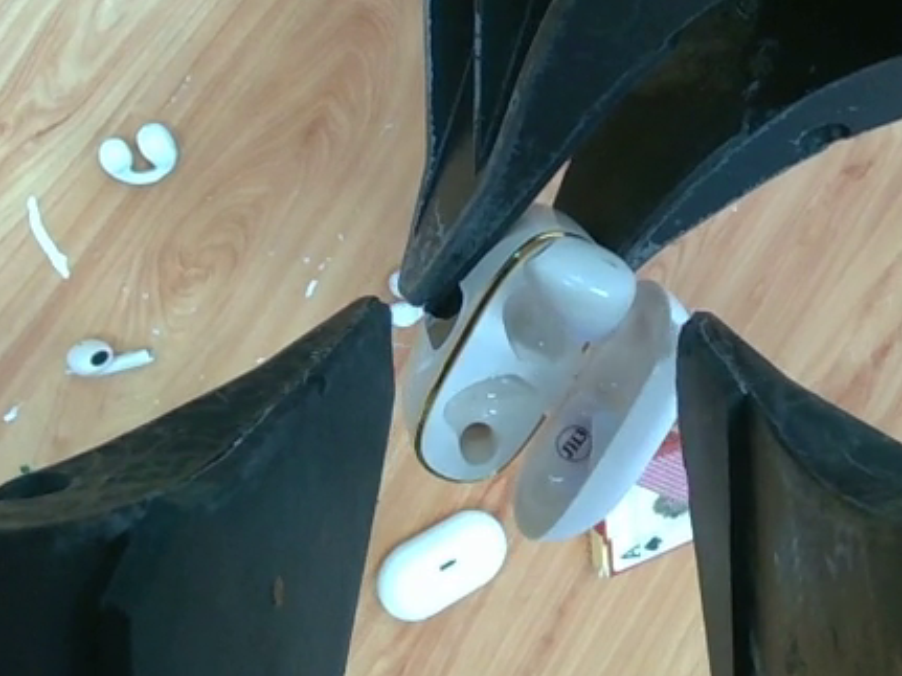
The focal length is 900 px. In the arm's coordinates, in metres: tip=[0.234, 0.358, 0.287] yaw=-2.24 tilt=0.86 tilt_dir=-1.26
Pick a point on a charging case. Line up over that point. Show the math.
Charging case: at (536, 371)
Going straight down, the gripper lands at: (502, 311)
Offset right in the picture: about 0.007 m
Offset up in the picture: about -0.012 m
Picture right, in the arm's axes = (cos(yaw), sin(yaw)) = (cos(-2.24), sin(-2.24)) = (-0.620, -0.784)
Picture up, in the arm's axes = (-sin(yaw), cos(yaw)) = (0.784, -0.620)
Move = offset right * picture right + offset up * picture up = 0.007 * (-0.620, -0.784) + (-0.012) * (0.784, -0.620) = (-0.014, 0.002) m
New position = tip + move = (0.234, 0.358) + (-0.014, 0.002) = (0.220, 0.360) m
Distance to move = sqrt((-0.014)^2 + 0.002^2) = 0.014 m
Lined up to begin with (within 0.02 m)? 0.014 < 0.02, so yes
